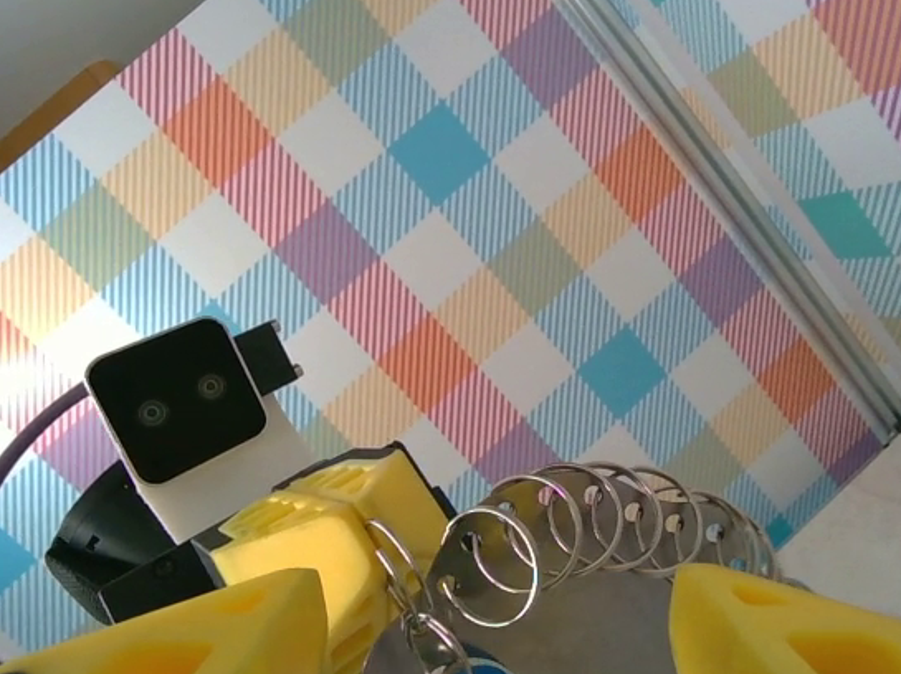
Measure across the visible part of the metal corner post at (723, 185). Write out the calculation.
Physical span ≈ 4.9 cm
Endpoints: (705, 199), (739, 174)
Span in the image = √((739 − 705)² + (199 − 174)²) = 42 px
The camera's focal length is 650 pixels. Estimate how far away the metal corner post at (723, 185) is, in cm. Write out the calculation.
Distance = focal length × physical span ÷ span in the image = 650 × 4.9 ÷ 42 = 75.8 cm
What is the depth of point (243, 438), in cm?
20.4
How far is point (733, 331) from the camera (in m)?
0.841
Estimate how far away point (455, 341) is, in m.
0.782
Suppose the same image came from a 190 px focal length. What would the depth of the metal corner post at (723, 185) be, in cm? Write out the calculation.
Distance = focal length × physical span ÷ span in the image = 190 × 4.9 ÷ 42 = 22.2 cm
